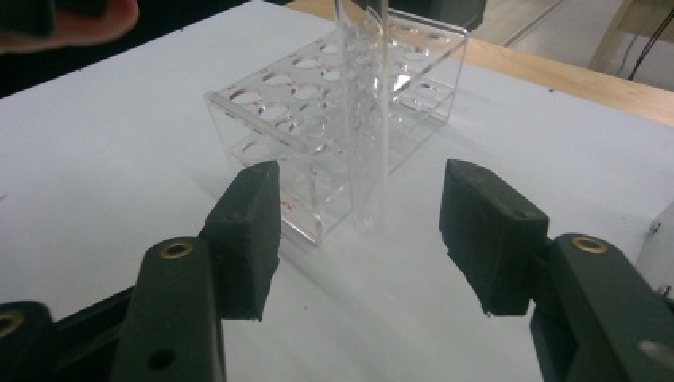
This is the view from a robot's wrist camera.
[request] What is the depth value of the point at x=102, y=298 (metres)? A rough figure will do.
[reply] 0.19
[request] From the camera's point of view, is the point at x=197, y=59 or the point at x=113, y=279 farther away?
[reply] point at x=197, y=59
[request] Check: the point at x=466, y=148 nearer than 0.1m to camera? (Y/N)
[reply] N.
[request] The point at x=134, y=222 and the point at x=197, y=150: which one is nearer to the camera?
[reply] point at x=134, y=222
